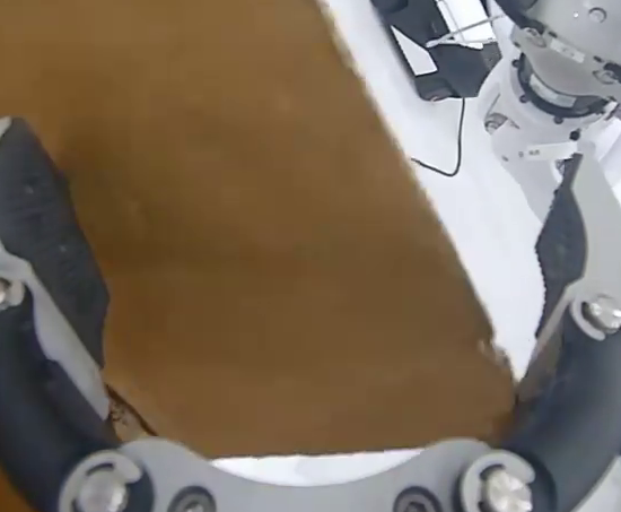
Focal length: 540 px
Depth order question: does pixel 428,111 come after pixel 578,166 going away from the camera? yes
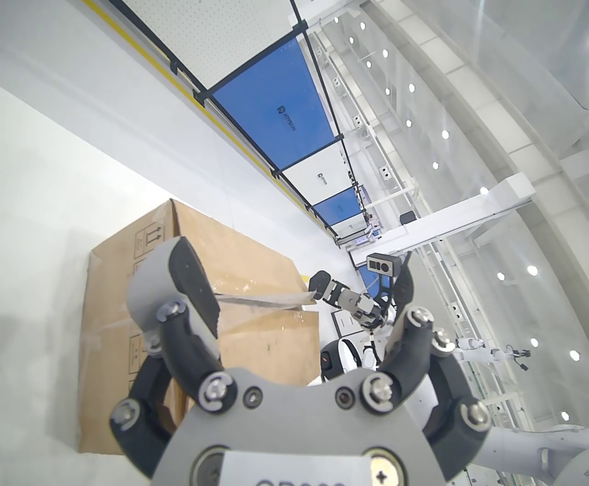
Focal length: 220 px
Depth order question: does pixel 457,300 come after pixel 88,29 going away from the camera? yes
